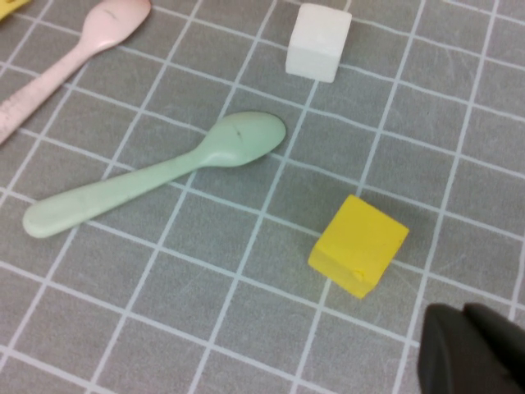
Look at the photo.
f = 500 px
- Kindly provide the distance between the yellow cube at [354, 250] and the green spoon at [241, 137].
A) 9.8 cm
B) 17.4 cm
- A
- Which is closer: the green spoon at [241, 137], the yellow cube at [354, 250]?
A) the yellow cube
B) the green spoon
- A
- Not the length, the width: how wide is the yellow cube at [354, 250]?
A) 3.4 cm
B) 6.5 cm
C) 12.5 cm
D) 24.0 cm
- A
